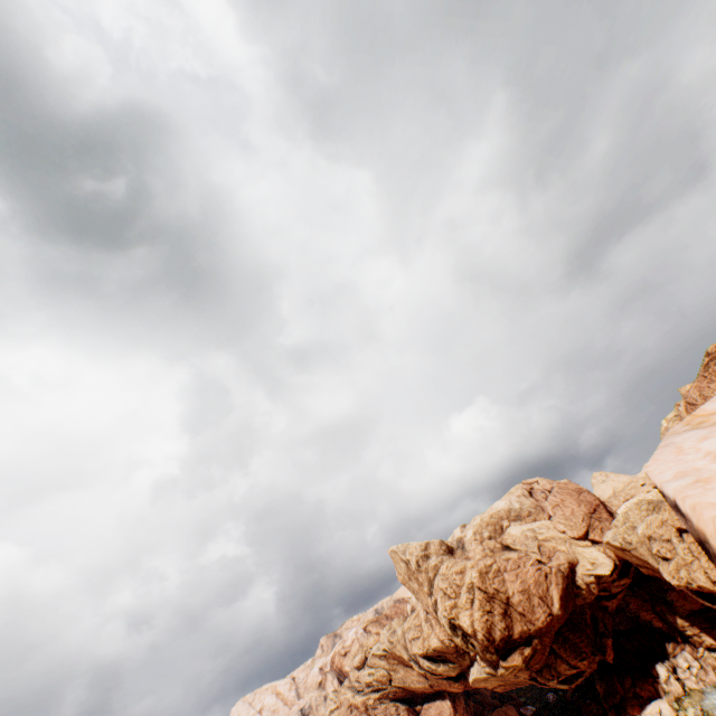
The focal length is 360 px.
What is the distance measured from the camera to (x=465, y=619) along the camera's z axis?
61656 millimetres

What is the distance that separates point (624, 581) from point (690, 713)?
18875 millimetres

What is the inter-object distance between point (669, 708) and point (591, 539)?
2587cm

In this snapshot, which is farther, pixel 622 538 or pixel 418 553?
pixel 418 553

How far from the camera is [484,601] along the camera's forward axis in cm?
6175

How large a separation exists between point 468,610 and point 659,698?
35.5m

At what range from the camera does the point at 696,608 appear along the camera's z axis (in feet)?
217

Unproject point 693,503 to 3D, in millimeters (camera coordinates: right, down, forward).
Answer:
(5144, 2241, 5496)

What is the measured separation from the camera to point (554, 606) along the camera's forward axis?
5966 cm

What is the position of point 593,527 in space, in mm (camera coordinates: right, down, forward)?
(46211, 33259, 70250)

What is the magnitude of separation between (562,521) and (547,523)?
3890 mm

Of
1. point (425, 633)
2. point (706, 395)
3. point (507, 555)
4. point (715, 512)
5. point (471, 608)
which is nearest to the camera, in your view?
point (715, 512)

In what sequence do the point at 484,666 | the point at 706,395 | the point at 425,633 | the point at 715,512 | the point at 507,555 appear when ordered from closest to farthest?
the point at 715,512 < the point at 706,395 < the point at 507,555 < the point at 484,666 < the point at 425,633

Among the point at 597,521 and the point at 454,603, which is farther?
the point at 597,521

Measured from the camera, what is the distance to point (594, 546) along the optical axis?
68.6 meters

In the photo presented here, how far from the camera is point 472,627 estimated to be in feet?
198

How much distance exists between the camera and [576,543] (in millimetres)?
69625

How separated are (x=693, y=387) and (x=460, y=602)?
173ft

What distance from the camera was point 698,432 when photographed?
734 cm

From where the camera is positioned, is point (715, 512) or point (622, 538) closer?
point (715, 512)

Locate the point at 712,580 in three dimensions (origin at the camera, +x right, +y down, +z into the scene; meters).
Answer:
(42.25, 26.50, 42.72)

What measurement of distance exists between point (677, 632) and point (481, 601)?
40.4 meters

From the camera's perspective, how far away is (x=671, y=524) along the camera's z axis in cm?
4669
